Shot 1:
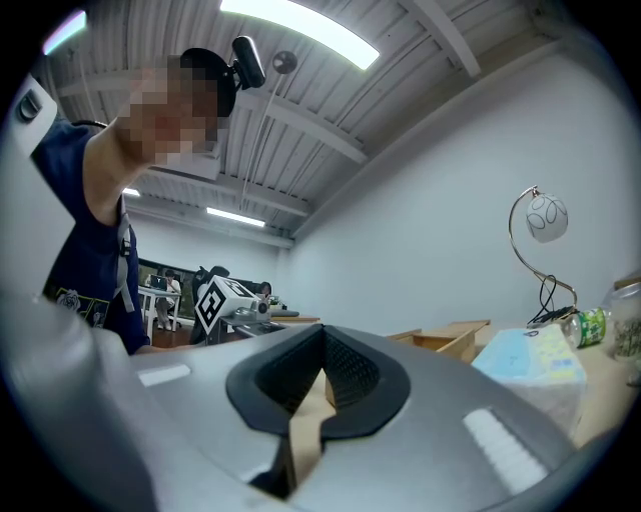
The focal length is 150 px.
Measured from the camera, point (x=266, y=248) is 4.2 metres away.
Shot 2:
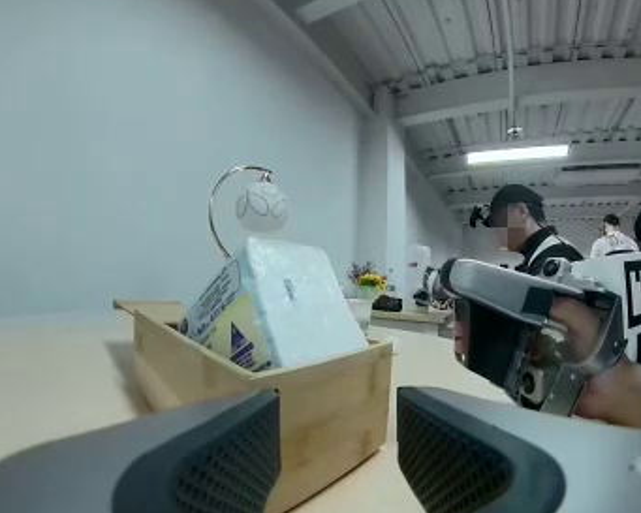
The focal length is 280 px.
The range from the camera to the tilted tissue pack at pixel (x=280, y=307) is 0.2 metres.
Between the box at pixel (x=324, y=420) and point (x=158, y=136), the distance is 1.3 metres.
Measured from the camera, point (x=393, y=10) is 1.7 metres away.
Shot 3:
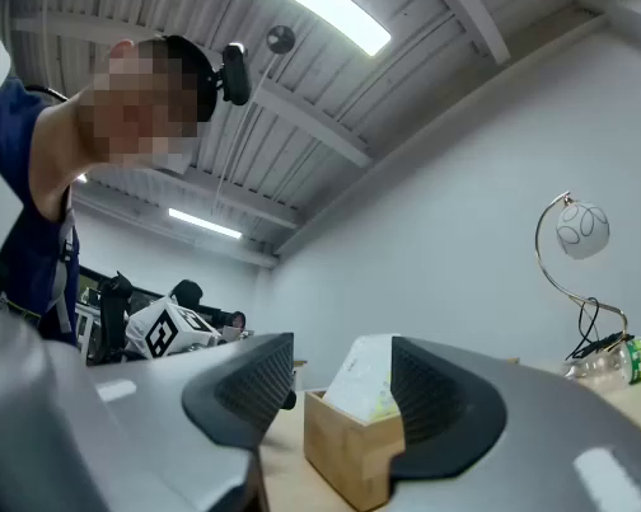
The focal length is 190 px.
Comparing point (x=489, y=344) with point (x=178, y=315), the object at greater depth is point (x=489, y=344).
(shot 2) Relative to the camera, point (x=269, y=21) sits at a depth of 1.5 metres.
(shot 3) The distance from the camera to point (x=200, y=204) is 3.2 metres.
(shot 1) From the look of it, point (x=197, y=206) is 3.2 metres from the camera.
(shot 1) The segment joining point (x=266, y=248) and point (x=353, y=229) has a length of 3.0 metres.
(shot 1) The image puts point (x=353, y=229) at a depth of 2.0 metres.
